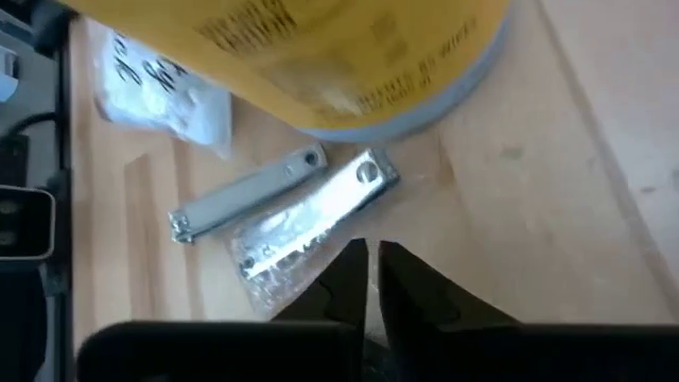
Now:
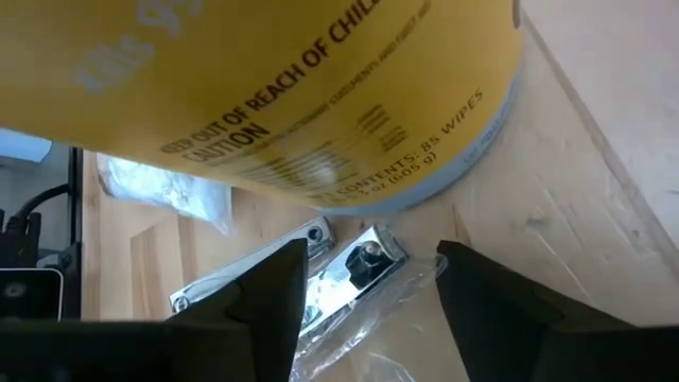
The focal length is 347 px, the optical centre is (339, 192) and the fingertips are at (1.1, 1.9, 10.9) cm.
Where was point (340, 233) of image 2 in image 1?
[335, 158]
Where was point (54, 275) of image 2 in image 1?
[45, 197]
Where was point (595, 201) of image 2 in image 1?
[562, 135]
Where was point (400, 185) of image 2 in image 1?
[395, 107]
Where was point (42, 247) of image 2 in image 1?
[31, 171]
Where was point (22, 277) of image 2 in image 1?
[13, 196]
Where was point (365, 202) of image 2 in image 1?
[362, 124]
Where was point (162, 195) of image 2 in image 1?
[161, 118]
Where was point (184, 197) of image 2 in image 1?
[182, 122]
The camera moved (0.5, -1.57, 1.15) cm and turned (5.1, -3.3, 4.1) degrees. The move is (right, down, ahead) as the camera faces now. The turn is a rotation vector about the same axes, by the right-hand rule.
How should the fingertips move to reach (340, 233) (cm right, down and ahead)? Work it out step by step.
Same point in image 1: (335, 158)
Lens distortion: small
Without the rotation = (335, 158) rotated by (-5.1, 3.3, -4.1) degrees = (354, 189)
Shift in y = 189 - 233 = -44 px
Pixels from centre = 189 - 192 = -3 px
Depth = (focal length · move down - pixels from centre · move ahead) / shift = (347 · (-1.57) - (-3) · 1.15) / (-44) = (-544.79 - (-3.45)) / (-44) = -541.34 / (-44) = 12.3 cm
Right of the camera = (x - centre x) · depth / focal length = (340 - 339) · 12.3 / 347 = 0.0 cm
Down from the camera = (y - centre y) · depth / focal length = (233 - 192) · 12.3 / 347 = 1.5 cm
Offset = (right, down, depth) - fingertips = (0.0, 1.5, 12.3) - (1.1, 1.9, 10.9) = (-1.1, -0.4, 1.4) cm
Between the fingers? maybe
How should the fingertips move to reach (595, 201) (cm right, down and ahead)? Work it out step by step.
Same point in image 1: (562, 135)
Lens distortion: small
Without the rotation = (562, 135) rotated by (-5.1, 3.3, -4.1) degrees = (584, 148)
Shift in y = 148 - 201 = -53 px
Pixels from centre = 148 - 192 = -44 px
Depth = (focal length · move down - pixels from centre · move ahead) / shift = (347 · (-1.57) - (-44) · 1.15) / (-53) = (-544.79 - (-50.6)) / (-53) = -494.19 / (-53) = 9.3 cm
Right of the camera = (x - centre x) · depth / focal length = (595 - 339) · 9.3 / 347 = 6.9 cm
Down from the camera = (y - centre y) · depth / focal length = (201 - 192) · 9.3 / 347 = 0.2 cm
Offset = (right, down, depth) - fingertips = (6.9, 0.2, 9.3) - (1.1, 1.9, 10.9) = (5.8, -1.7, -1.6) cm
Between the fingers? no
